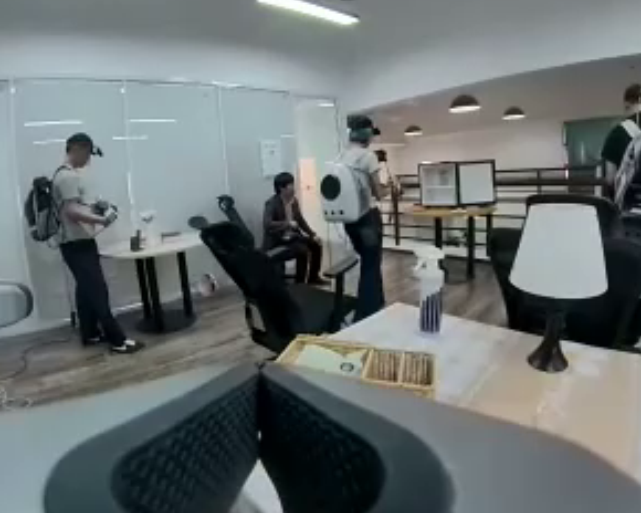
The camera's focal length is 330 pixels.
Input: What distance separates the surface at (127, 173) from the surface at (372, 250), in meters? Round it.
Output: 2.52 meters
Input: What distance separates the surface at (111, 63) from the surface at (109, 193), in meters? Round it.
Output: 1.39 meters
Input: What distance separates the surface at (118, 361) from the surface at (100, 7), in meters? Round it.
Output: 3.49 meters
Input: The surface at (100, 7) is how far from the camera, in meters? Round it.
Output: 2.41 meters
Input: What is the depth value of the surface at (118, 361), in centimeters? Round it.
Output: 221 centimeters
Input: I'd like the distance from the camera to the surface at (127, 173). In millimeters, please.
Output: 2974 millimeters
